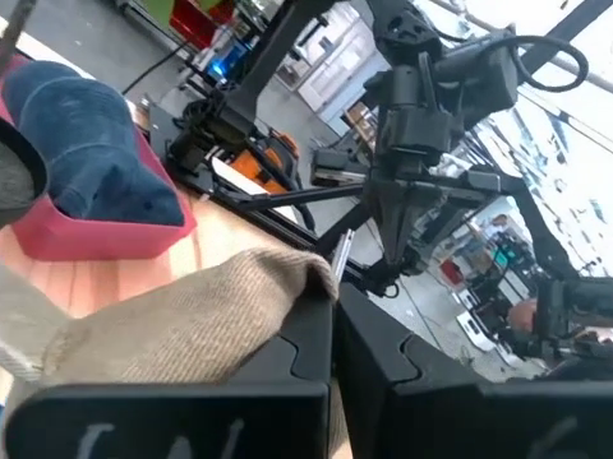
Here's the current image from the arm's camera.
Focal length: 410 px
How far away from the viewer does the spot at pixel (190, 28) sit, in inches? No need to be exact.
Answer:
Roughly 164 inches.
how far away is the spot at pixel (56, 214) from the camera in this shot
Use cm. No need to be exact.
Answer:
Roughly 35 centimetres.
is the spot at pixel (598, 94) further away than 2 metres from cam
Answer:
Yes.
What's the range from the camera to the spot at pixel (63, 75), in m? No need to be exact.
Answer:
Roughly 0.44 metres.
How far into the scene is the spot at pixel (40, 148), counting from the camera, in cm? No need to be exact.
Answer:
Roughly 41 centimetres.
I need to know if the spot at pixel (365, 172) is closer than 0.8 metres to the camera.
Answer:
Yes.
